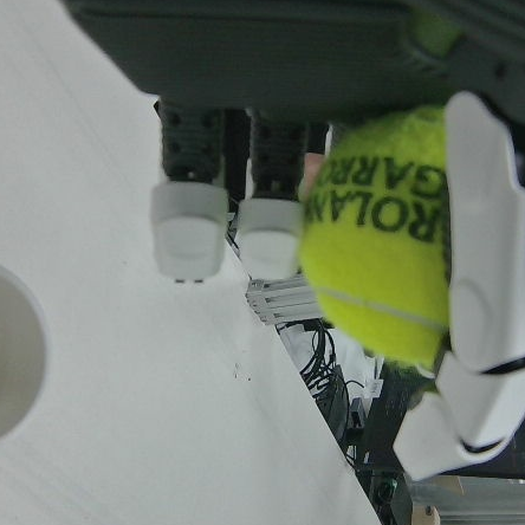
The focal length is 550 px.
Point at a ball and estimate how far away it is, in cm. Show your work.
Pixel: (377, 222)
Endpoints: (374, 121), (374, 351)
Apparent size = 351 - 121 = 230 px
Real size ≈ 4.8 cm
Distance from the camera = focal length × real size / apparent size = 550 × 4.8 / 230 = 11.5 cm
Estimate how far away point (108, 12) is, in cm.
8.1
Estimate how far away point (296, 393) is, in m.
0.86
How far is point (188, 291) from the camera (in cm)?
60.9
